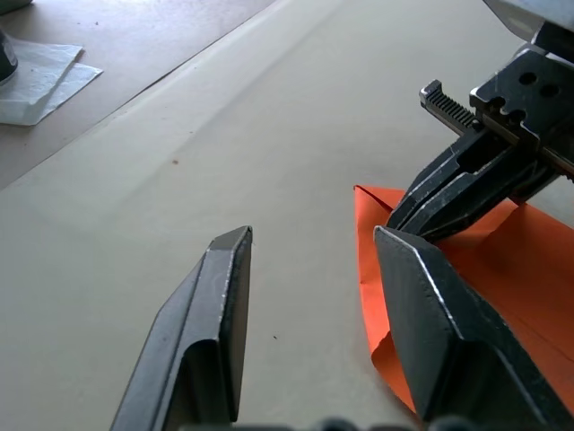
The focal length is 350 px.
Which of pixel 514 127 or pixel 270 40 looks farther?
pixel 270 40

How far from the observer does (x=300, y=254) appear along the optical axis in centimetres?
17.2

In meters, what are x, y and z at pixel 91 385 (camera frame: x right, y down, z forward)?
(-0.070, 0.062, 0.126)

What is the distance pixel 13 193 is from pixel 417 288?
19.9 cm

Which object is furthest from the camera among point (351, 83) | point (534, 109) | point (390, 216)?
point (351, 83)

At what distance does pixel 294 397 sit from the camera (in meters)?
0.13

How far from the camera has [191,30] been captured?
0.30 metres

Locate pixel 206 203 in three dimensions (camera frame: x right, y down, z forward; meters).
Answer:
(-0.042, -0.005, 0.187)

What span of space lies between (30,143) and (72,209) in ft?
0.20

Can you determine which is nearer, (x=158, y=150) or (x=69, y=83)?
(x=158, y=150)

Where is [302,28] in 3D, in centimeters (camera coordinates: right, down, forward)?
(1.4, -17.2, 33.1)

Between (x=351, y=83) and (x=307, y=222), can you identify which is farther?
(x=351, y=83)

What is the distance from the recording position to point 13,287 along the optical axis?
14.7cm

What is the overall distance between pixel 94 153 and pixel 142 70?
3.55 inches

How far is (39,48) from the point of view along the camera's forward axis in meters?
0.26

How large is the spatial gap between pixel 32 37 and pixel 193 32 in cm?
12.0

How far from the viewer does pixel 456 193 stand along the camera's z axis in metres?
0.15

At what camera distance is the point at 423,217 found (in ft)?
0.51

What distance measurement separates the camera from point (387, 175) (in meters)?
0.21

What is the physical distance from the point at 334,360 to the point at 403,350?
68mm

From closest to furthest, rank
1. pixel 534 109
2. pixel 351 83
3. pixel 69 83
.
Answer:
pixel 534 109 → pixel 69 83 → pixel 351 83

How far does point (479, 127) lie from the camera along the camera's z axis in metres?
0.16

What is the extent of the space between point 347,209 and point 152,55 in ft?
0.65
